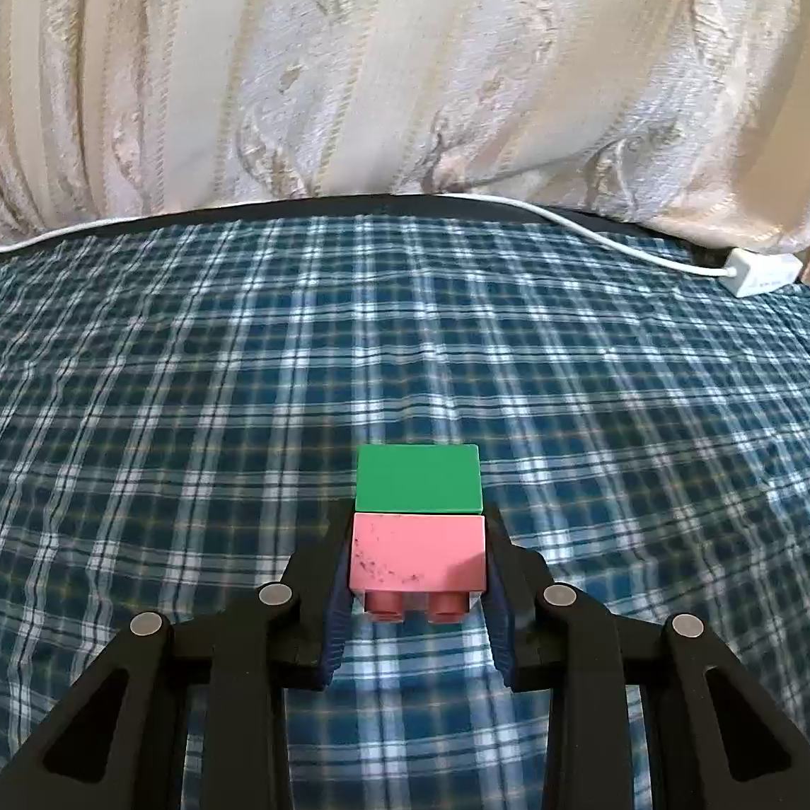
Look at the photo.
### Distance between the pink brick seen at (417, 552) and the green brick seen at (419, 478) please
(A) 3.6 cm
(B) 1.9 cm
(B) 1.9 cm

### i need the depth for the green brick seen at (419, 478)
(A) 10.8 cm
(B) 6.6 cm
(A) 10.8 cm

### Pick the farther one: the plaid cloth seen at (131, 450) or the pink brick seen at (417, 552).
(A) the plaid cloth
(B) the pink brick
(A) the plaid cloth

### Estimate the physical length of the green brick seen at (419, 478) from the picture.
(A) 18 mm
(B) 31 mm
(B) 31 mm

